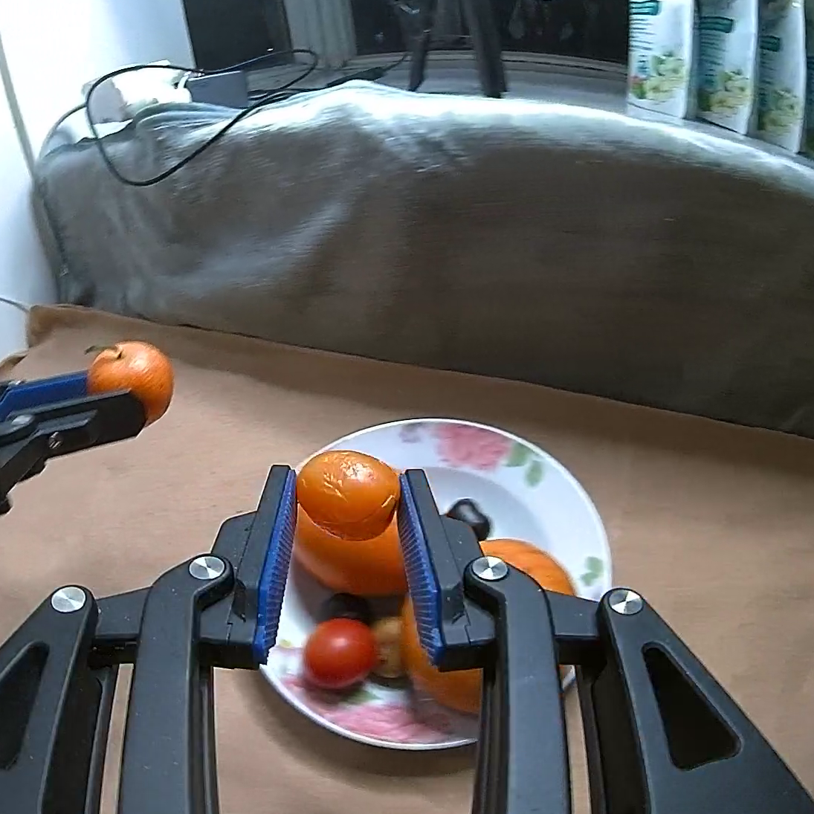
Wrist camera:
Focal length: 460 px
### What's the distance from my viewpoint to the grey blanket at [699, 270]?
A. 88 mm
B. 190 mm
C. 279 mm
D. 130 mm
B.

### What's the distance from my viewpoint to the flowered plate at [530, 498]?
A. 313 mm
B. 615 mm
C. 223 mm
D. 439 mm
C.

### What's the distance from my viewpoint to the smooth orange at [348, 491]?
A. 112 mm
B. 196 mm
A.

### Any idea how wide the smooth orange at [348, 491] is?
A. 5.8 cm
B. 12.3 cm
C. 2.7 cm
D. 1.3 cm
C.

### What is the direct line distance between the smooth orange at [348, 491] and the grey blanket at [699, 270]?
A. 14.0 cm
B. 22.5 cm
B.

